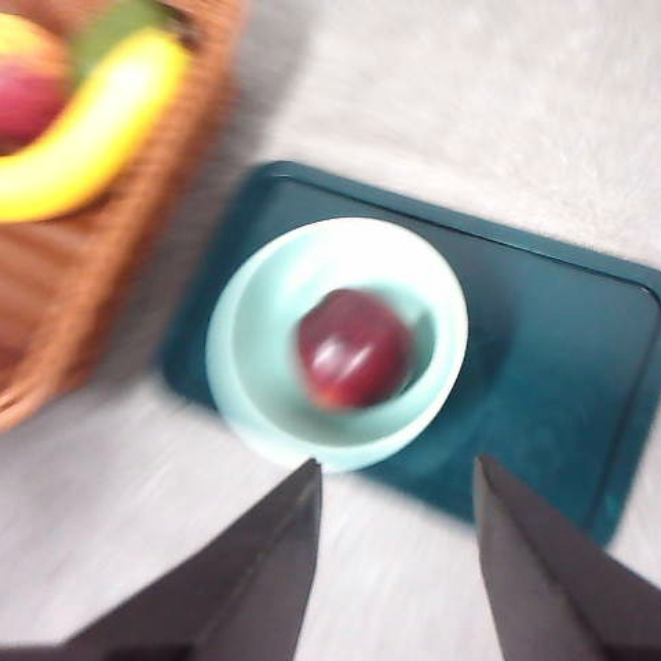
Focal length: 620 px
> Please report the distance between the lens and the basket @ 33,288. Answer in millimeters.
Around 392 mm.
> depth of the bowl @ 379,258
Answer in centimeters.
Around 31.9 cm.
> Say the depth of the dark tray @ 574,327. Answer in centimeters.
Around 33.1 cm.
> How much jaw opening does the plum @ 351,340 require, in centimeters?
Around 5.5 cm.
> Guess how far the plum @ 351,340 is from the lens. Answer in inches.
Around 11.3 in.
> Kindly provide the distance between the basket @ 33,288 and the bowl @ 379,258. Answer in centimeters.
Around 23.1 cm.
